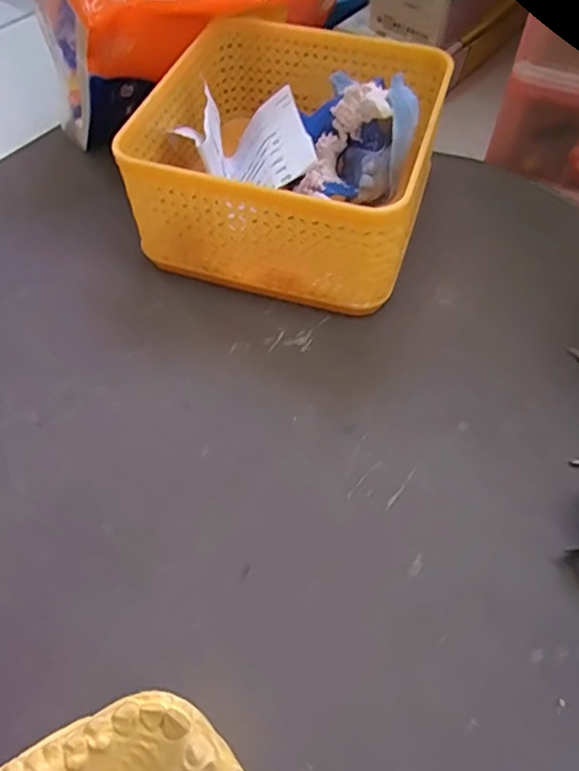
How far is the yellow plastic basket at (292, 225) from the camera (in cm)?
28.8
